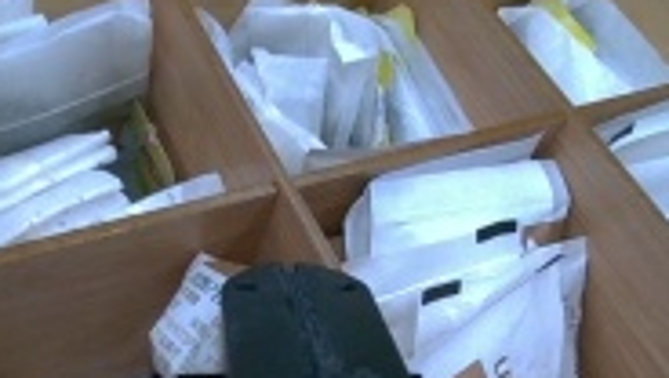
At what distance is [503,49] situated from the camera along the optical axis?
0.633ft

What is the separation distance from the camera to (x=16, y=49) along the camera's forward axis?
157mm

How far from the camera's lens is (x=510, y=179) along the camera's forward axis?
6.83 inches

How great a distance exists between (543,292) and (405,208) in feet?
0.116

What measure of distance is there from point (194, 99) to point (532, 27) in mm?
117

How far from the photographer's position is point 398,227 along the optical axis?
158 millimetres

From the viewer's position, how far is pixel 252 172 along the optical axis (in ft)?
0.504

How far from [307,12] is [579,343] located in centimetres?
9.9

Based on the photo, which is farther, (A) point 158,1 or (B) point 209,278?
(A) point 158,1

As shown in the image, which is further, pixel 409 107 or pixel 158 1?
pixel 409 107

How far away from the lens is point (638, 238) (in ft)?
0.559

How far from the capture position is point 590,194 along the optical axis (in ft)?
0.581

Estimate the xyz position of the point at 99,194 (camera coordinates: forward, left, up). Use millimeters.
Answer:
(159, 48, -1)

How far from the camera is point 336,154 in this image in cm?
15.8

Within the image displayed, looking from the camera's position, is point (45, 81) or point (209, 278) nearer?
point (209, 278)

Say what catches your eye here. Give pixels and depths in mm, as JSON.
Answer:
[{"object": "white tea sachet", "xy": [492, 343], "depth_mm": 158}]

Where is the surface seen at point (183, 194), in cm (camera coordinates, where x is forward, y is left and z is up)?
(16.2, 3.1, -0.1)
